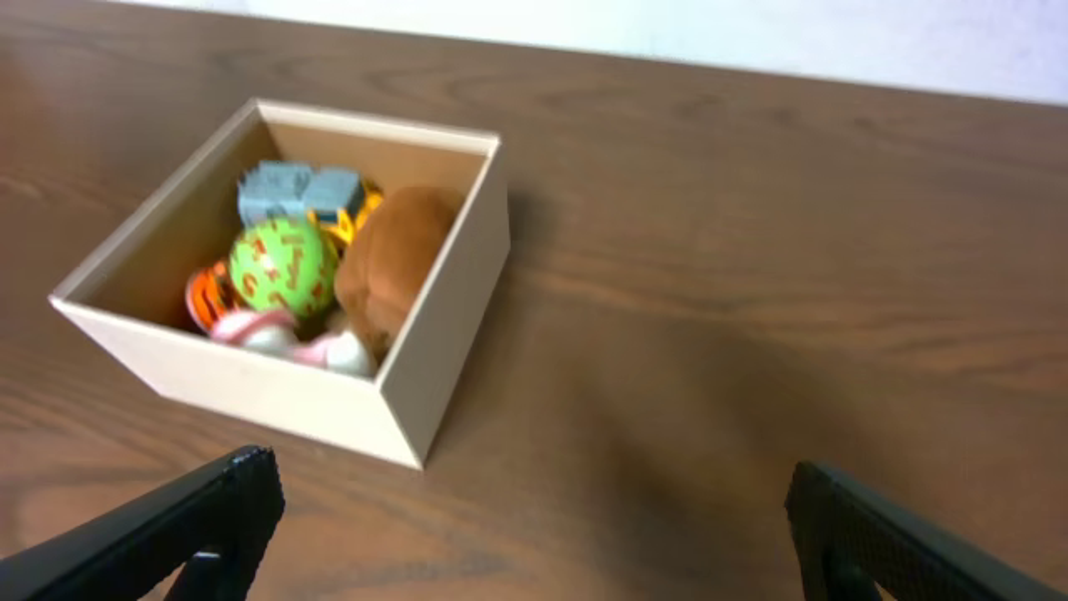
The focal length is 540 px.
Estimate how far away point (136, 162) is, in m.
0.505
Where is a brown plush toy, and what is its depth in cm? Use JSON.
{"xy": [391, 252], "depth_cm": 31.5}
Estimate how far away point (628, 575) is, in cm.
28.4
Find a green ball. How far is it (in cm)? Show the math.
Pixel: (284, 256)
Opposite edges: (275, 308), (291, 219)
Span in the image = √((291 − 275)² + (308 − 219)²) = 90 px
Physical span ≈ 5.6 cm
Distance = focal length × physical span / span in the image = 540 × 5.6 / 90 = 33.6 cm
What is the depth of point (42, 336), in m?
0.388
